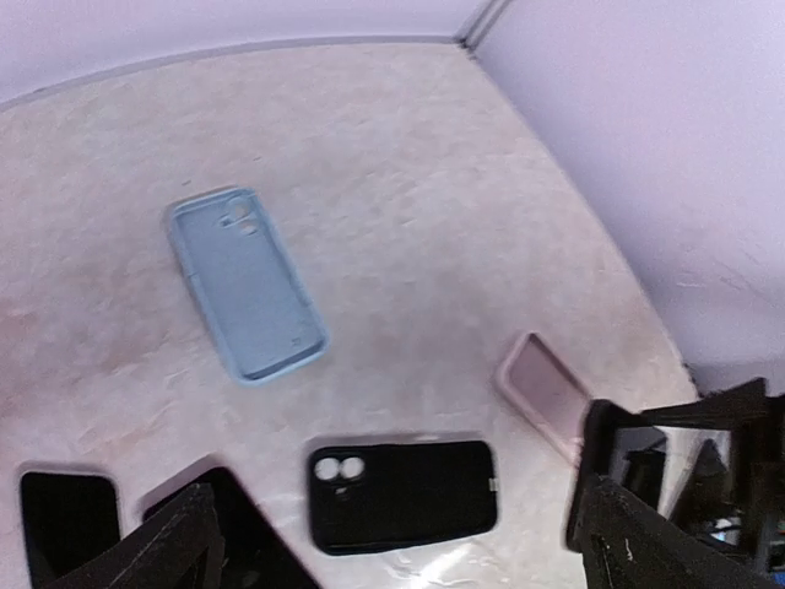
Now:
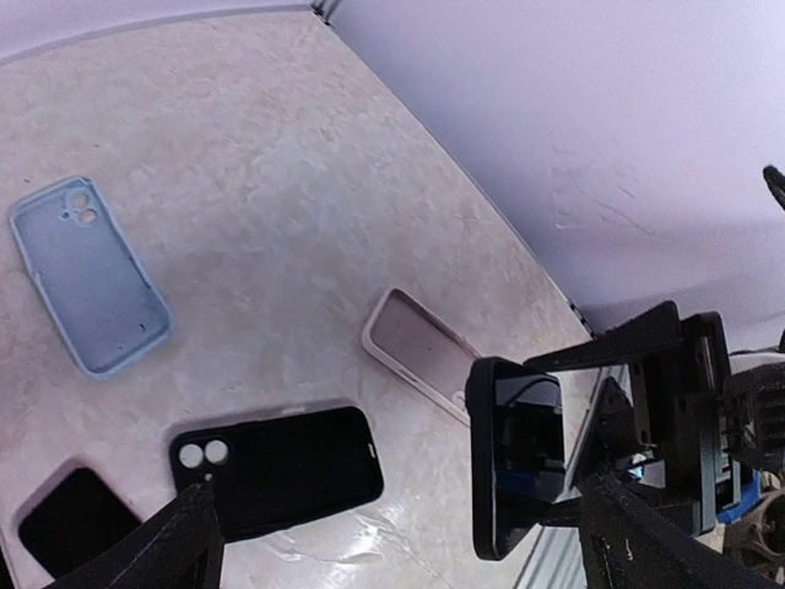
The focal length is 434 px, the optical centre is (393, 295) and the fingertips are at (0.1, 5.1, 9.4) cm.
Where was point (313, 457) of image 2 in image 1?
[439, 484]
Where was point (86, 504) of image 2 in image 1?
[220, 501]
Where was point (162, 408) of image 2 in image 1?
[306, 420]
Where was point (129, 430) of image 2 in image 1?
[271, 437]
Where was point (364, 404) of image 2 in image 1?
[492, 440]
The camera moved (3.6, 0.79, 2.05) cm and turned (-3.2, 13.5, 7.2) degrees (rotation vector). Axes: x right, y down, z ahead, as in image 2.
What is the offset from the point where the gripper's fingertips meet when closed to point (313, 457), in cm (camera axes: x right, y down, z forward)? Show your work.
In image 1: (439, 484)
Lens distortion: too large to triangulate
Estimated depth: about 29.3 cm
Right of the camera: about -5.8 cm
Down from the camera: about 11.6 cm
From the fingertips = (right, down, depth) - fingertips = (-5.8, 11.6, 29.3) - (0.1, 5.1, 9.4) = (-5.9, 6.5, 19.9) cm
Between the fingers? no
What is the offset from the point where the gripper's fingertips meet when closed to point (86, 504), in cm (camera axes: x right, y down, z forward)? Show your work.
In image 1: (220, 501)
Lens distortion: too large to triangulate
Estimated depth: about 18.9 cm
Right of the camera: about -18.1 cm
Down from the camera: about 12.3 cm
From the fingertips = (right, down, depth) - fingertips = (-18.1, 12.3, 18.9) - (0.1, 5.1, 9.4) = (-18.2, 7.2, 9.5) cm
Between the fingers? no
